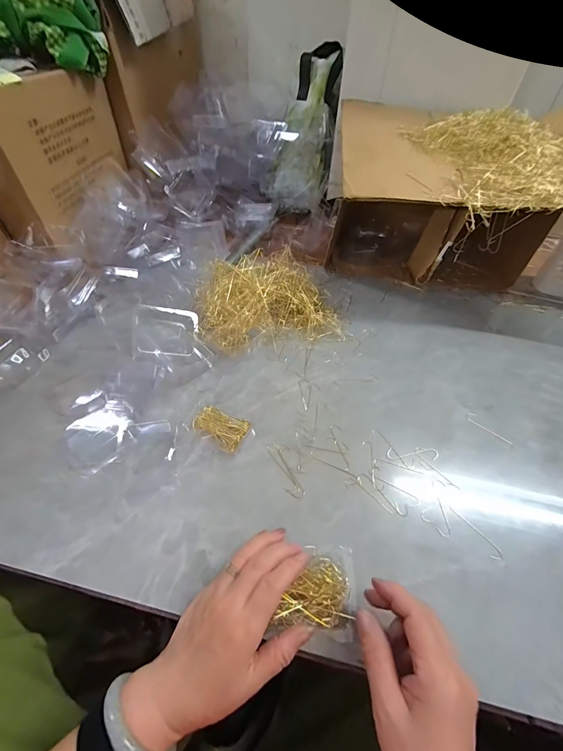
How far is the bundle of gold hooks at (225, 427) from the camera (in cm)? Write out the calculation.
Edges: (199, 411), (243, 441)
Real size: about 6.7 cm
Apparent size = sqrt((243 - 199)^2 + (441 - 411)^2) = 53 px
Focal length: about 320 px
Distance from the camera = focal length * real size / apparent size = 320 * 6.7 / 53 = 40.5 cm
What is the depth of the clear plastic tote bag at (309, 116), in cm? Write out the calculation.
Edges: (335, 41), (290, 213)
Real size: about 39.3 cm
Apparent size = sqrt((335 - 290)^2 + (213 - 41)^2) = 178 px
Distance from the camera = focal length * real size / apparent size = 320 * 39.3 / 178 = 70.7 cm
